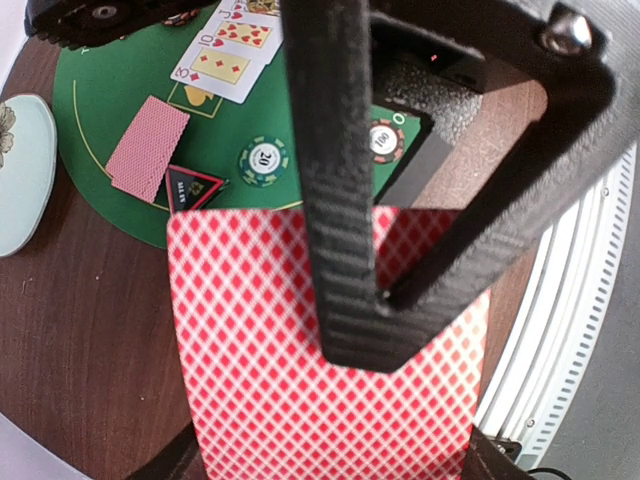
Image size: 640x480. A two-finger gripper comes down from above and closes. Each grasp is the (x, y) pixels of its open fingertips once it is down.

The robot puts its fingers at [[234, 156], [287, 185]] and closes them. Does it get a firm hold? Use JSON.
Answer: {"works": true}

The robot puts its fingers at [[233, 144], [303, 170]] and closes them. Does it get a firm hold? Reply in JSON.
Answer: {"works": true}

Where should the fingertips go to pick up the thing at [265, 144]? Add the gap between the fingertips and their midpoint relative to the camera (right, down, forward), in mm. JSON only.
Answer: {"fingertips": [[240, 150], [292, 171]], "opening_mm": 51, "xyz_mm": [-55, -78, 284]}

